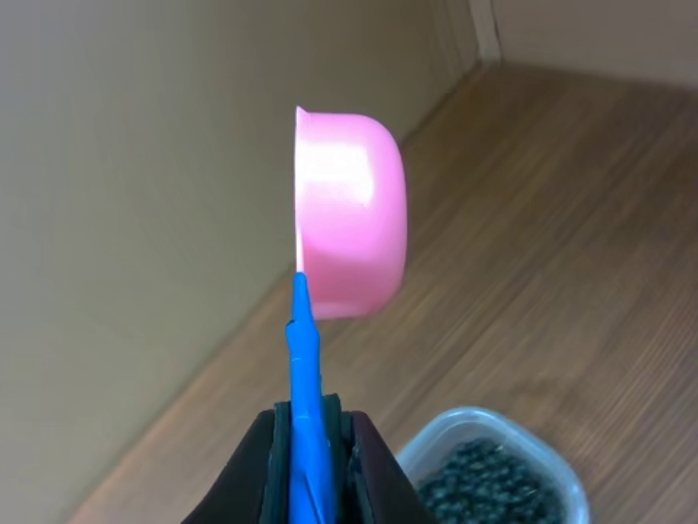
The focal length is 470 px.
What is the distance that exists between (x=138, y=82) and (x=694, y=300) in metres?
0.502

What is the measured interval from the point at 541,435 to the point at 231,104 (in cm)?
41.1

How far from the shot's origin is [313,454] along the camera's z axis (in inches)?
2.88

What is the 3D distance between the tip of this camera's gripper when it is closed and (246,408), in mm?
456

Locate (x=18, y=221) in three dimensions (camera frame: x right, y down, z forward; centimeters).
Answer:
(-28.2, -3.4, 38.0)

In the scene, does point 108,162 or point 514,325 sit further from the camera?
point 514,325

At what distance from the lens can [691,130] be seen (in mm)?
488

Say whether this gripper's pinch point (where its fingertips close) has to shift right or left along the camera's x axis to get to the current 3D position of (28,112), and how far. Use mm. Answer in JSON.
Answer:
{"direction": "left", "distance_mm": 248}

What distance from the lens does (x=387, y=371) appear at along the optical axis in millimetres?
476

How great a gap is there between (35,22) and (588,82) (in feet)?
1.881

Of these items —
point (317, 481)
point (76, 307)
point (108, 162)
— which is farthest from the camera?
point (76, 307)

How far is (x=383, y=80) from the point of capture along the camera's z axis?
22.99 inches

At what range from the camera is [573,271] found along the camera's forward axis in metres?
0.456

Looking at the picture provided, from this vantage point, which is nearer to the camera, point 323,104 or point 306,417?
point 306,417

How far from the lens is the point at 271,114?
50.1cm

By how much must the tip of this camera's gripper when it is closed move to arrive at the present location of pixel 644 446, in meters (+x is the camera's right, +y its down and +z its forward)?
(0.224, 0.101, 0.267)

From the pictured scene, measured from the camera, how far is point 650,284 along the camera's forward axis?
0.422 meters

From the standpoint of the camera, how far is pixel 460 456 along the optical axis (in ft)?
1.219

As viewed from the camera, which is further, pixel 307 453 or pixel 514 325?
pixel 514 325

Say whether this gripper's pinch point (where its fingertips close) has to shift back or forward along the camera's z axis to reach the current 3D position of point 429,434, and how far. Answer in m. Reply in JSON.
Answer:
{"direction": "forward", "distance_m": 0.258}

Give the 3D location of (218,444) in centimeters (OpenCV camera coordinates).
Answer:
(-14.3, 20.0, 50.7)

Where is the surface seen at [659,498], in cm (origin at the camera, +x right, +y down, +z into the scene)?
(21.5, 16.4, 34.1)

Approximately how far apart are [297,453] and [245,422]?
1.548 ft

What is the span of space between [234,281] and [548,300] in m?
0.340

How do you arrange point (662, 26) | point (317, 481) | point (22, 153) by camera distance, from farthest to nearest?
point (662, 26)
point (22, 153)
point (317, 481)

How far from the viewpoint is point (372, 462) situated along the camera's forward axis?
7.1 cm

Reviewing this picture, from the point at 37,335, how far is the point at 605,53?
2.229ft
